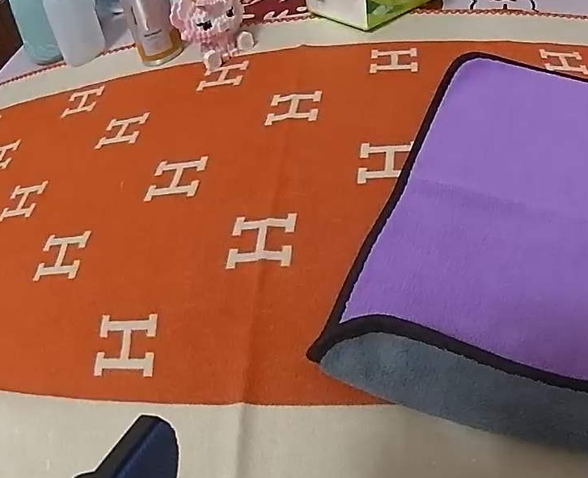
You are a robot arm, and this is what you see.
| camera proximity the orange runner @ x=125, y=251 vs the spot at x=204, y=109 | The orange runner @ x=125, y=251. |
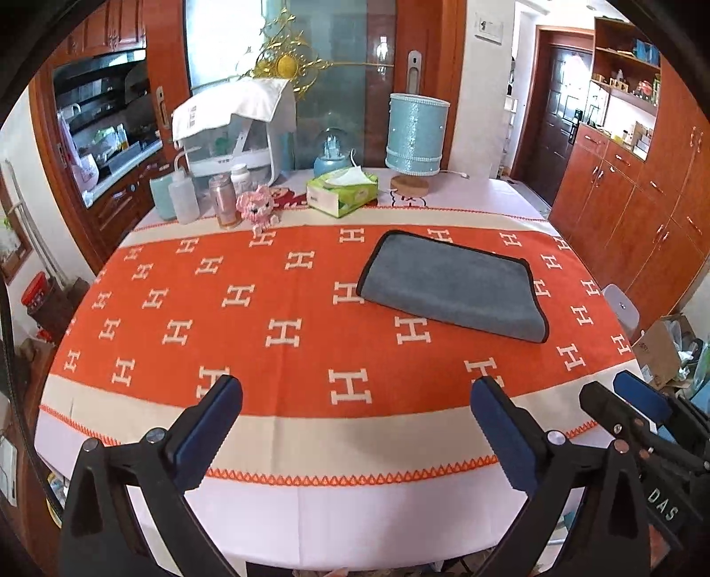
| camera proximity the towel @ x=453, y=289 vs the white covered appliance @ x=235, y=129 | The towel. |
